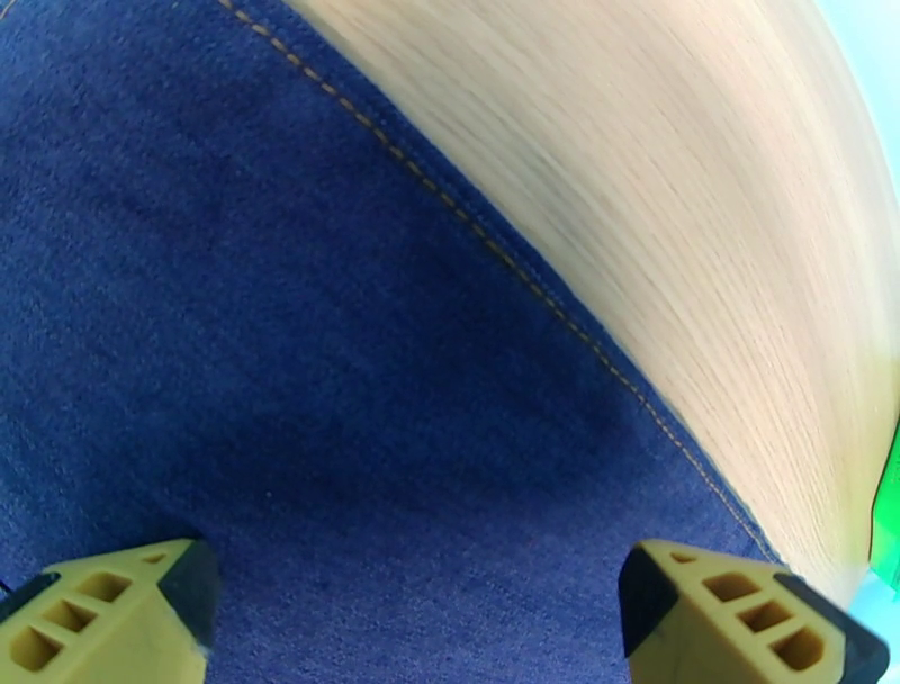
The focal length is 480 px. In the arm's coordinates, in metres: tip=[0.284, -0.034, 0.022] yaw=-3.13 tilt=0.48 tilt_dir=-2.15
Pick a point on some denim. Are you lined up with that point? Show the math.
Denim: pixel (281, 338)
Where the gripper would land: (412, 543)
Gap right in the picture ≈ -0.027 m
Gap up in the picture ≈ 0.050 m
Picture right, in the arm's axes = (cos(yaw), sin(yaw)) = (cos(-3.13), sin(-3.13)) = (-1.000, -0.012)
Picture up, in the arm's axes = (-sin(yaw), cos(yaw)) = (0.012, -1.000)
Move = gap right · picture right + gap up · picture up = -0.027 · (-1.000, -0.012) + 0.050 · (0.012, -1.000) = (0.028, -0.050) m
Goal = tip + move = (0.284, -0.034) + (0.028, -0.050) = (0.312, -0.084) m
Distance to move = √(0.028² + (-0.050)²) = 0.057 m
Lined up (within 0.02 m)? 0.057 ≥ 0.02, so no
